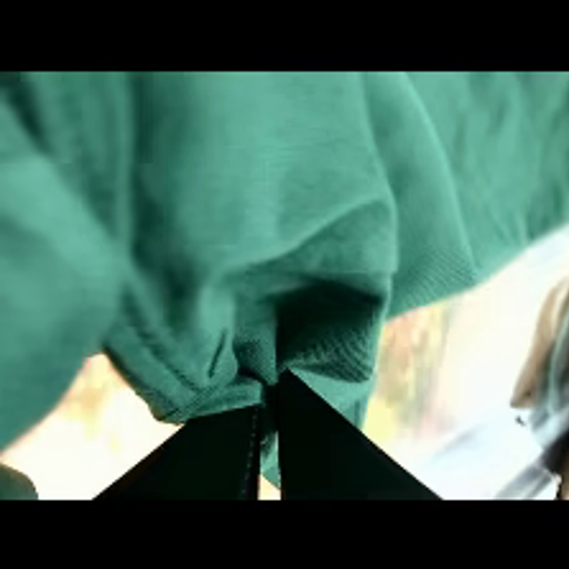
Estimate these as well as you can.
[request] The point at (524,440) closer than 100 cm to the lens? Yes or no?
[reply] Yes.
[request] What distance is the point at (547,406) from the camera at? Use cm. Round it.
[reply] 64 cm.
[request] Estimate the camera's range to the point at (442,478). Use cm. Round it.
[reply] 51 cm.
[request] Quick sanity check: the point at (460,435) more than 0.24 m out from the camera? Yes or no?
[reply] Yes.
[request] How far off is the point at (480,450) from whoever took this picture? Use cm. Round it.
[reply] 56 cm.
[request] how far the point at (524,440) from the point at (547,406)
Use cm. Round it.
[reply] 5 cm.
